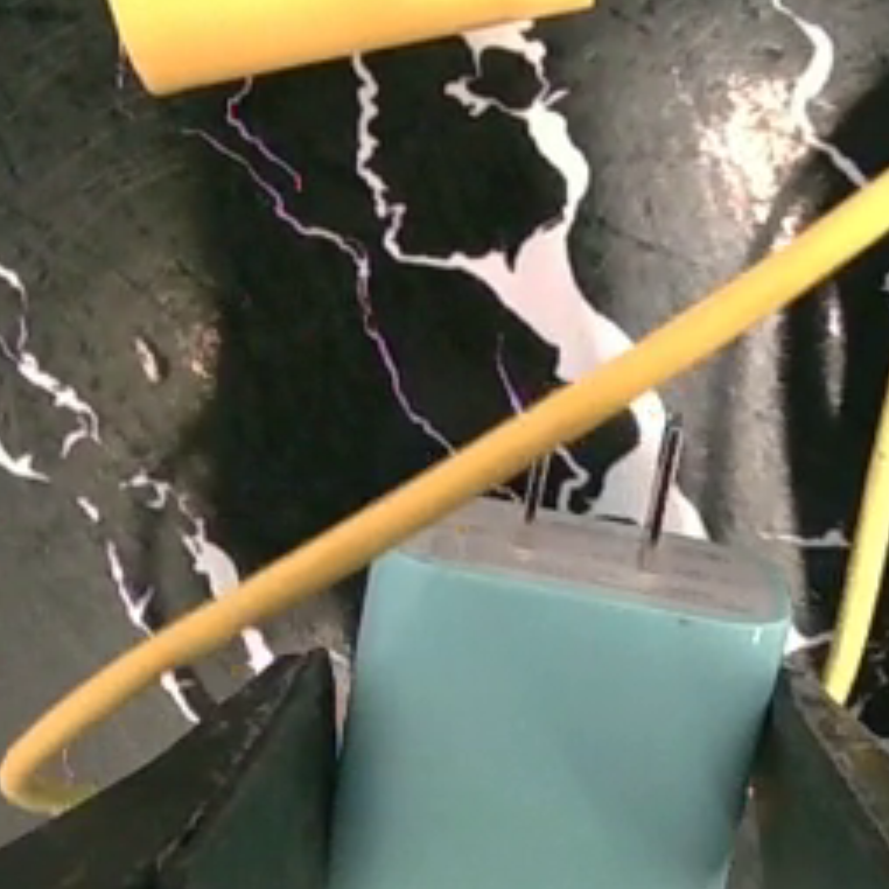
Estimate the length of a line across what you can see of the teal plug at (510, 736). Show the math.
True span ~ 4.0 cm
Opposite edges: (352, 706), (747, 781)
Span in the image = sqrt((747 - 352)**2 + (781 - 706)**2) = 402 px
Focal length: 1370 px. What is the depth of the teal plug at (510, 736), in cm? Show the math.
Depth = focal length * true span / span in the image = 1370 * 4.0 / 402 = 13.6 cm
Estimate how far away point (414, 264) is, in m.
0.153
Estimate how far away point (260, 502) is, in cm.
16.2
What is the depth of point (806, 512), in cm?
16.8
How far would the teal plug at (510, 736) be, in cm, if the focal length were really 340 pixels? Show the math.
Depth = focal length * true span / span in the image = 340 * 4.0 / 402 = 3.4 cm
